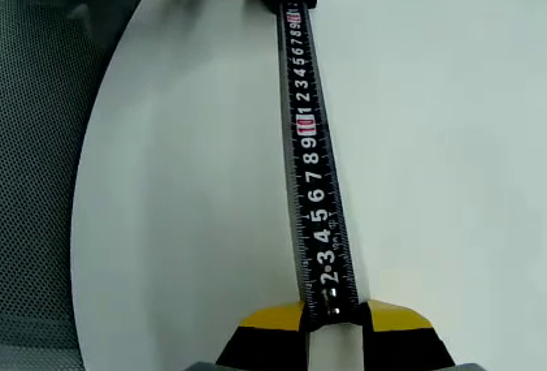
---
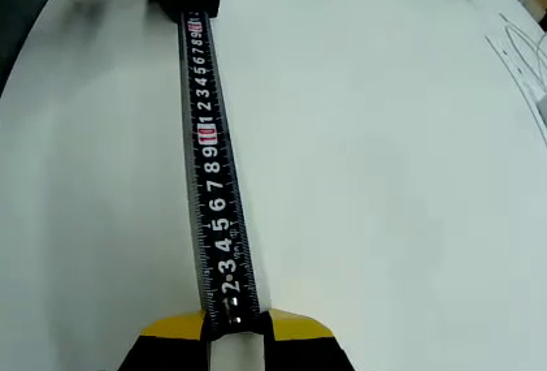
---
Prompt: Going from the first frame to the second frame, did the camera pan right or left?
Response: right

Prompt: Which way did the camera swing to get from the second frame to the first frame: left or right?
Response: left

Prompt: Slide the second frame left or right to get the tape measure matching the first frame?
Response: right

